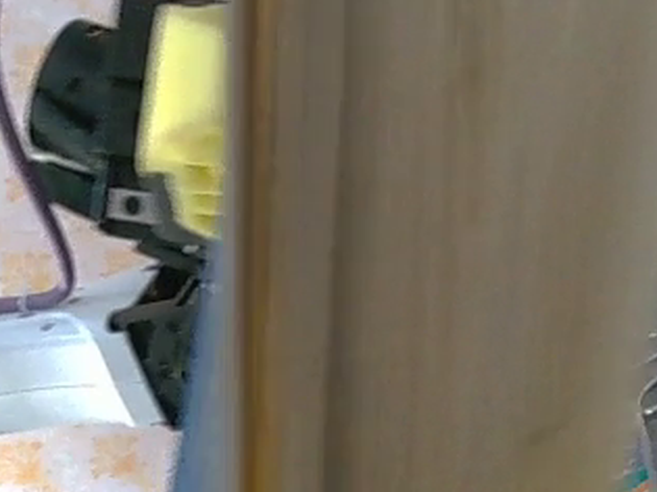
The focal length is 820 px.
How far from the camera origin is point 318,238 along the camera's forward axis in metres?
0.058

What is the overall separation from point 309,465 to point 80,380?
0.319 meters

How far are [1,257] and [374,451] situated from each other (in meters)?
0.759

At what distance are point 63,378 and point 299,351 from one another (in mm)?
325

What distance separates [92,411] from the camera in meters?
0.362

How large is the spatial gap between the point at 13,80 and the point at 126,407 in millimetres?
483

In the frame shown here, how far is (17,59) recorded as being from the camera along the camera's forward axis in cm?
73.6

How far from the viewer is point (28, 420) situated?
37.4 cm

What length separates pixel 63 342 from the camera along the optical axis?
0.351 metres

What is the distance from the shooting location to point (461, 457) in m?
0.064

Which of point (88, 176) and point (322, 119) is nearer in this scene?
point (322, 119)

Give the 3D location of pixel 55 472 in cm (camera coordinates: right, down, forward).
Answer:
(-27.3, 22.6, 79.9)

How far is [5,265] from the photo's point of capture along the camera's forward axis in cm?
75.7

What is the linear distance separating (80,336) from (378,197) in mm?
313

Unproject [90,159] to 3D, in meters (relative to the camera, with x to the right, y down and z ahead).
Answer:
(-0.086, -0.031, 0.300)

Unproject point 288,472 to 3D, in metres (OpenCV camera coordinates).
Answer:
(-0.003, 0.017, 0.060)

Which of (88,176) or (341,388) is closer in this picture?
(341,388)

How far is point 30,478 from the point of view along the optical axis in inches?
31.37

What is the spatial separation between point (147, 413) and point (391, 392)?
30.9 centimetres

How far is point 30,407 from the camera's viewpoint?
1.214 ft
